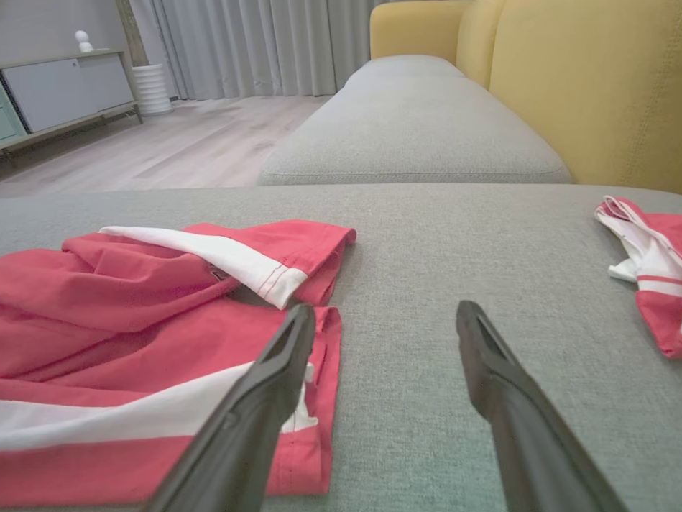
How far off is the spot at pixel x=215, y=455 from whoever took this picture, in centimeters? about 6.4 cm
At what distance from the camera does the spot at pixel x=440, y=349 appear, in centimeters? about 19.2 cm
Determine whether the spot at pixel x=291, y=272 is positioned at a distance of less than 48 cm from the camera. yes
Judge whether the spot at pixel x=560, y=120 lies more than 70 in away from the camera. no
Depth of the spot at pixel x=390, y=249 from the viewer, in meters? about 0.279 m
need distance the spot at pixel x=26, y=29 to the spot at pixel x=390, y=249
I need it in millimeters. about 3181 mm
